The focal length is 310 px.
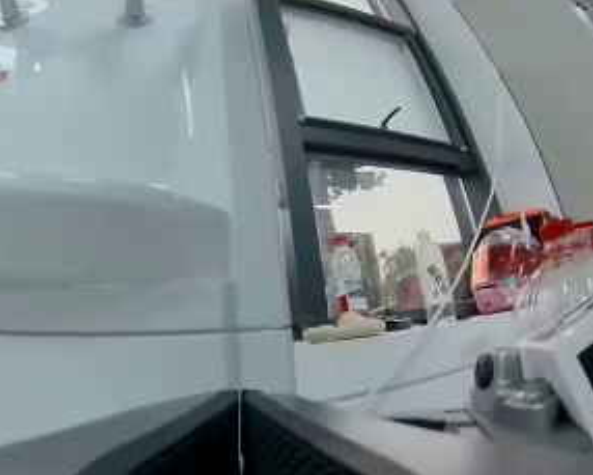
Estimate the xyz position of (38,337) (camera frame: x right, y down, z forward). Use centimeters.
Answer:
(-10.6, 4.3, 9.9)

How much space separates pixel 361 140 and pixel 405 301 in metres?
0.57

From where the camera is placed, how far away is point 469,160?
1313mm

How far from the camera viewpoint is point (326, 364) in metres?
0.48

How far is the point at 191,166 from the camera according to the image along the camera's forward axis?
17.3 cm

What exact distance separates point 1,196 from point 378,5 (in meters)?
2.33

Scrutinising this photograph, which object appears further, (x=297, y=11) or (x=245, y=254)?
(x=297, y=11)

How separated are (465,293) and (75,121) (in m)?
1.17

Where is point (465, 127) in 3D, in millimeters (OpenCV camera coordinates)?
(777, -491, 1340)

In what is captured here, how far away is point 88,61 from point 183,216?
16.3cm

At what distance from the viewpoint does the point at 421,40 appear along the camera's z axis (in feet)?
4.97

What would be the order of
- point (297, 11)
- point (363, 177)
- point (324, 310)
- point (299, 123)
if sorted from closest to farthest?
point (324, 310)
point (299, 123)
point (363, 177)
point (297, 11)

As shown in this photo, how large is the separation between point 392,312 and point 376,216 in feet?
1.12

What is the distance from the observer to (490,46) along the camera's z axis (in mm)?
1187

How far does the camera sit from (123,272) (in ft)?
0.39

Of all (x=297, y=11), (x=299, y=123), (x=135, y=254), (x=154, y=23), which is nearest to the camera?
(x=135, y=254)

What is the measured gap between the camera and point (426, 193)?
126.0cm

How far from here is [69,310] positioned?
4.17 inches

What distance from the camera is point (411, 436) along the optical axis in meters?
0.08

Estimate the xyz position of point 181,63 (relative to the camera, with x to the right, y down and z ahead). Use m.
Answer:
(-0.080, -0.130, 0.200)

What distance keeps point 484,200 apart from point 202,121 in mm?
1382

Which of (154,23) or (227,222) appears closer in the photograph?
(227,222)

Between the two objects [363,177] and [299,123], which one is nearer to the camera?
[299,123]
